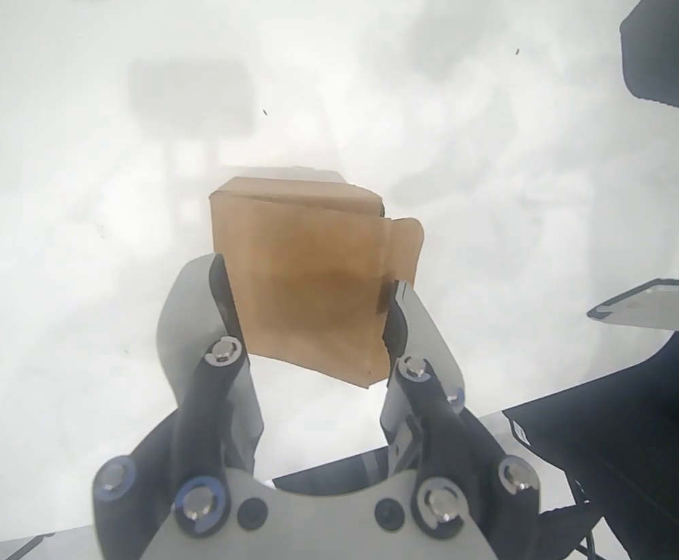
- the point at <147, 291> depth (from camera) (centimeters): 23.0
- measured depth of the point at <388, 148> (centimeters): 22.5
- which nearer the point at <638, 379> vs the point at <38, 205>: point at <38, 205>
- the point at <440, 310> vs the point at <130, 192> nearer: point at <130, 192>
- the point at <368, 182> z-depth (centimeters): 23.2
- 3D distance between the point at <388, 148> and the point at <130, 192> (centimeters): 17.4
